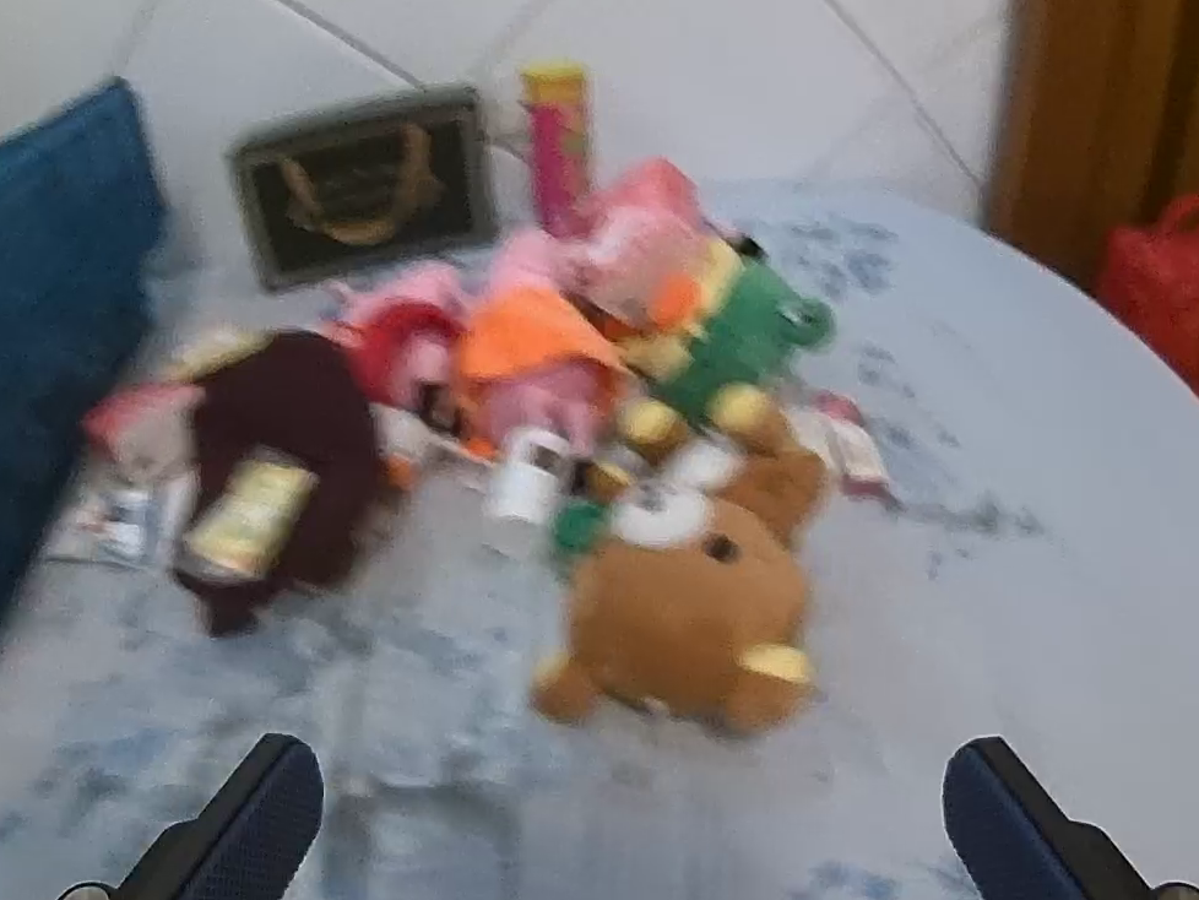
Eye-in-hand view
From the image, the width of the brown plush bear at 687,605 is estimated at 11.5 cm.
